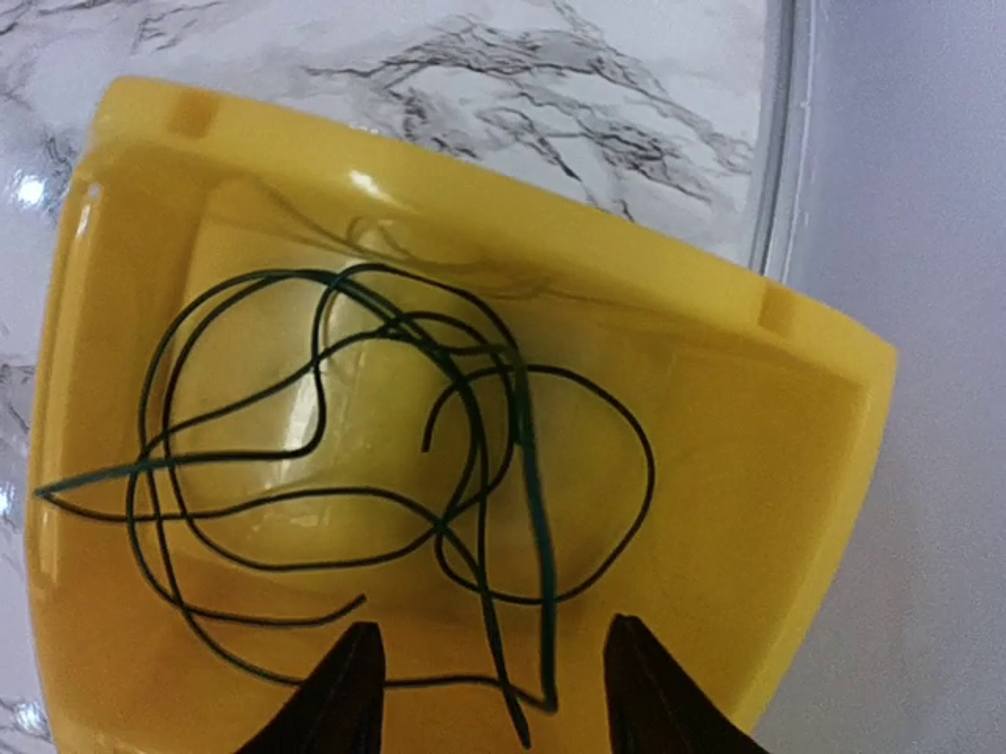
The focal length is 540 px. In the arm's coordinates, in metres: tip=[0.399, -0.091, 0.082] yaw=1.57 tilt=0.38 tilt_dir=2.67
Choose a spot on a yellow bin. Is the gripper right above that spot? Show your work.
Yellow bin: pixel (756, 388)
Where the gripper would land: (456, 530)
Error right in the image ≈ 0.058 m
Error up in the image ≈ 0.046 m
Image right, in the arm's axes = (cos(yaw), sin(yaw)) = (cos(1.57), sin(1.57)) = (0.001, 1.000)
Image up, in the arm's axes = (-sin(yaw), cos(yaw)) = (-1.000, 0.001)
Move = error right · image right + error up · image up = 0.058 · (0.001, 1.000) + 0.046 · (-1.000, 0.001) = (-0.046, 0.058) m
Target = tip + move = (0.399, -0.091) + (-0.046, 0.058) = (0.353, -0.033) m
Length of the move = √((-0.046)² + 0.058²) = 0.074 m
Lined up (within 0.02 m)? 0.074 ≥ 0.02, so no
